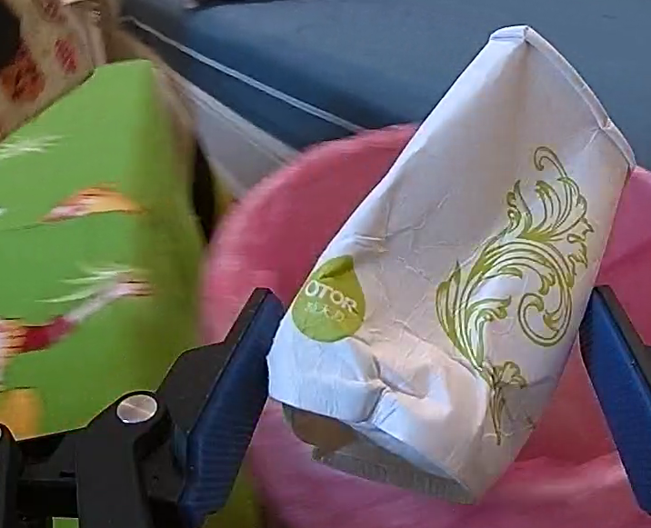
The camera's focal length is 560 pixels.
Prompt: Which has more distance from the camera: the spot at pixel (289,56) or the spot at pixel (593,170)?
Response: the spot at pixel (289,56)

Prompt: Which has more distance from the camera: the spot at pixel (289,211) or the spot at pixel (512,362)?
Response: the spot at pixel (289,211)

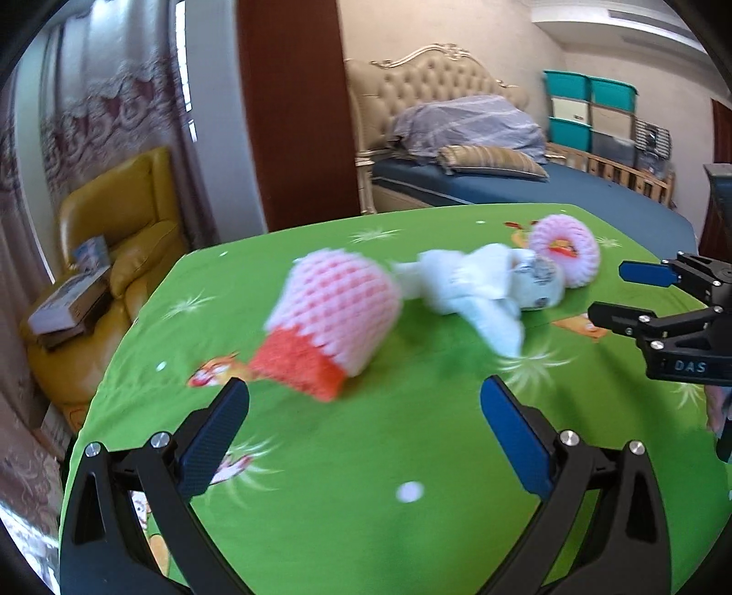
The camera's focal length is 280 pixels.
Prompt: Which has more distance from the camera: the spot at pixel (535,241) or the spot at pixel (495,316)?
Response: the spot at pixel (535,241)

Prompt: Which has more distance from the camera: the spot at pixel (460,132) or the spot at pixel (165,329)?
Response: the spot at pixel (460,132)

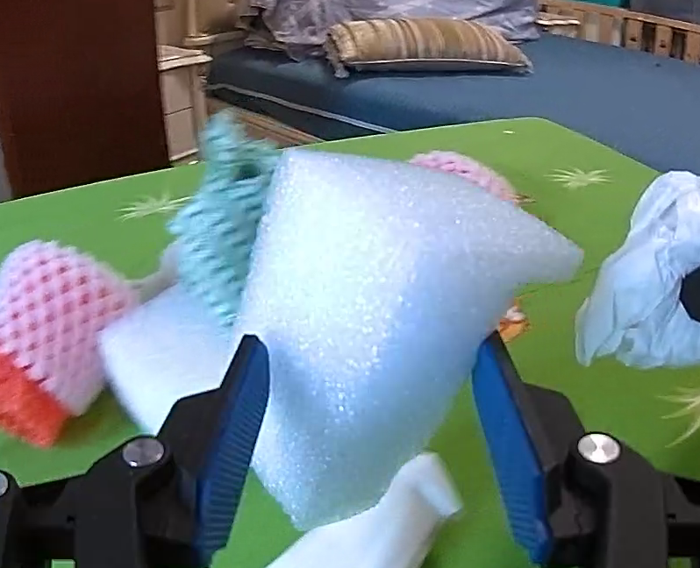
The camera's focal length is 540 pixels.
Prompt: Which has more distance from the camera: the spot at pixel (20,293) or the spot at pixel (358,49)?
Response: the spot at pixel (358,49)

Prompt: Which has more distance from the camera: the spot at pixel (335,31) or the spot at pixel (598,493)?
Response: the spot at pixel (335,31)

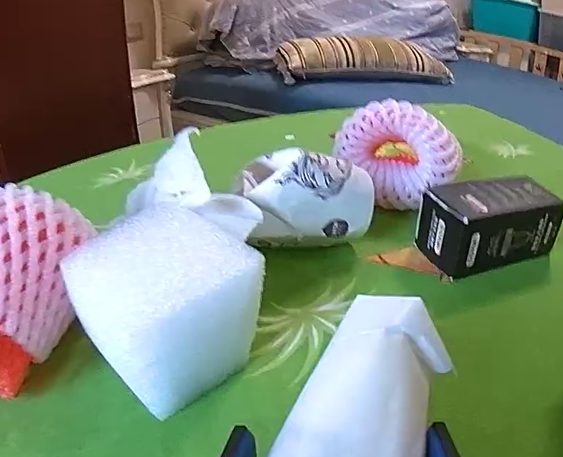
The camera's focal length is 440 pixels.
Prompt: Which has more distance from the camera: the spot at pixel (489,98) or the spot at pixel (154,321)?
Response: the spot at pixel (489,98)

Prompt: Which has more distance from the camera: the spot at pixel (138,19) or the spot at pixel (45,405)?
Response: the spot at pixel (138,19)

